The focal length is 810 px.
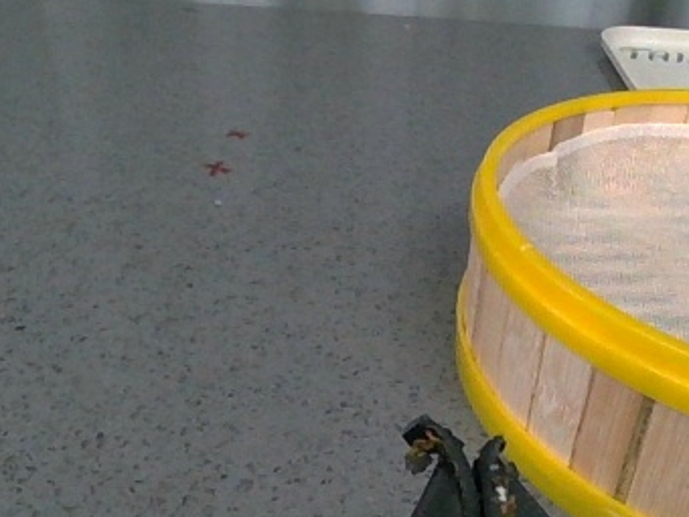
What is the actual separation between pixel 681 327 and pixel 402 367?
0.094 meters

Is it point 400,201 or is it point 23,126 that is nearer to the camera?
point 400,201

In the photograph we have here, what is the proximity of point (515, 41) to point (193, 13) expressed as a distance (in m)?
0.271

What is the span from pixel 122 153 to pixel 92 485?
0.243 metres

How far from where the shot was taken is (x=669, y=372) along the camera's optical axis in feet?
0.604

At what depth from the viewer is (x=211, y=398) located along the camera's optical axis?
0.265 meters

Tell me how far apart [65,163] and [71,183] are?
0.024m

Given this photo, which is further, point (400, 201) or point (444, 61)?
point (444, 61)

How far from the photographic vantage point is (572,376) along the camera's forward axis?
20.8 centimetres

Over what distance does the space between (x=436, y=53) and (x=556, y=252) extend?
0.364 m

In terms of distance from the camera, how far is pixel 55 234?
0.359m

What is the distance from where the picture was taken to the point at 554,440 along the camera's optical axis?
0.222 meters

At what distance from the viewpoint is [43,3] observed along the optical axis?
0.710m

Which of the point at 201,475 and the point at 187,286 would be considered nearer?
the point at 201,475

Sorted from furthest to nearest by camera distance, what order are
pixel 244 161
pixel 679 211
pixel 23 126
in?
pixel 23 126 → pixel 244 161 → pixel 679 211

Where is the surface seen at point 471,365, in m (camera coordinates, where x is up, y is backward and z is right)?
(-0.035, -0.261, 0.041)

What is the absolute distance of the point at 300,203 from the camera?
0.392 m

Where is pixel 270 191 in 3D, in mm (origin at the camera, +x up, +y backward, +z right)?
(32, -402, -36)

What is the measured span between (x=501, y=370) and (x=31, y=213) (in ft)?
0.780

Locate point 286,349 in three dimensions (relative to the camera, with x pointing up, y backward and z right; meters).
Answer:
(-0.033, -0.288, -0.020)

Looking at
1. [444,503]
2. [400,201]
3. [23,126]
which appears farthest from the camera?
[23,126]

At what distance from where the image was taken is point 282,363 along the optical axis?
281 mm

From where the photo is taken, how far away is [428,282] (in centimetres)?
33.2
